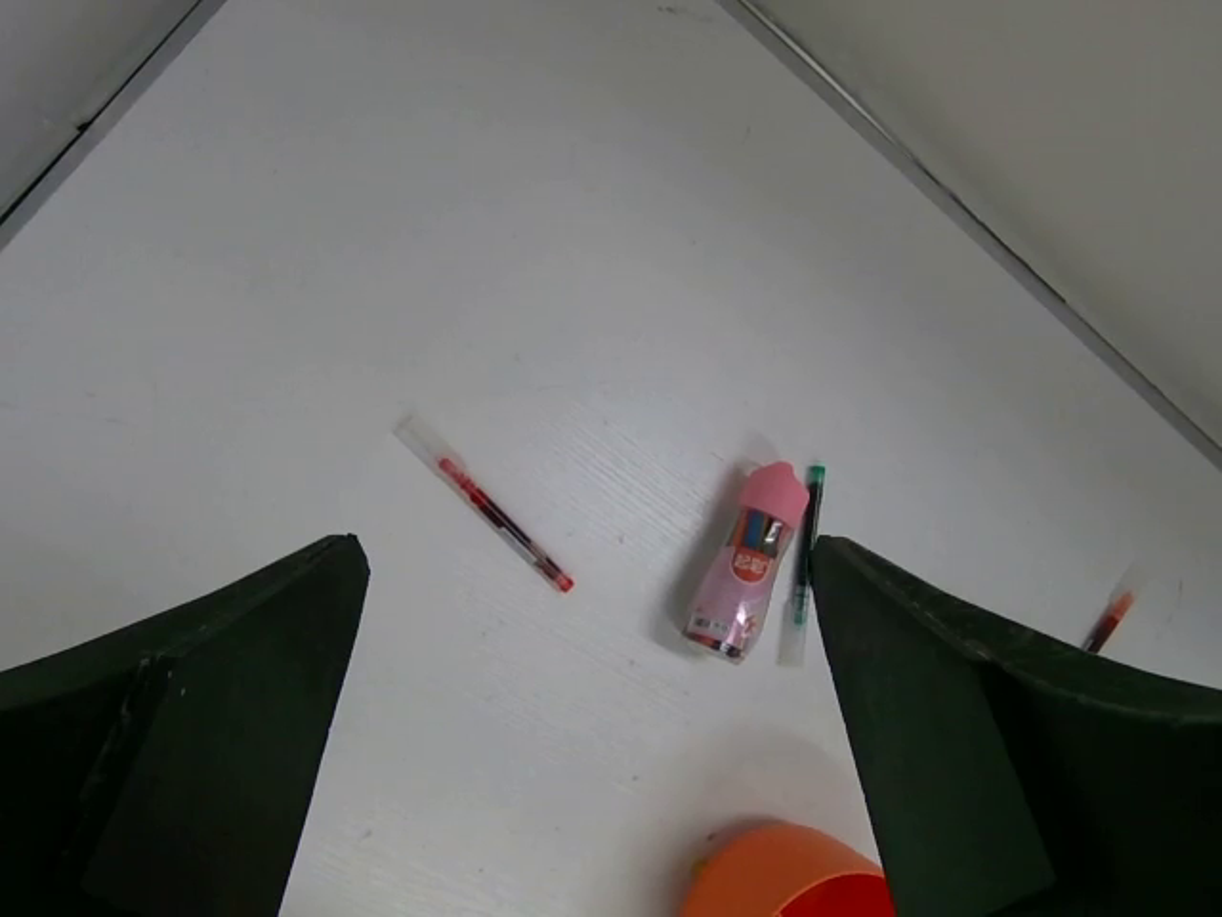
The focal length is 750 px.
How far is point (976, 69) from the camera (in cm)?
49.8
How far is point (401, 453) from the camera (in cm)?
44.4
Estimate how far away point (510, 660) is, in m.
0.459
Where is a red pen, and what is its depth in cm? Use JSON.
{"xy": [413, 430], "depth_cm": 44.6}
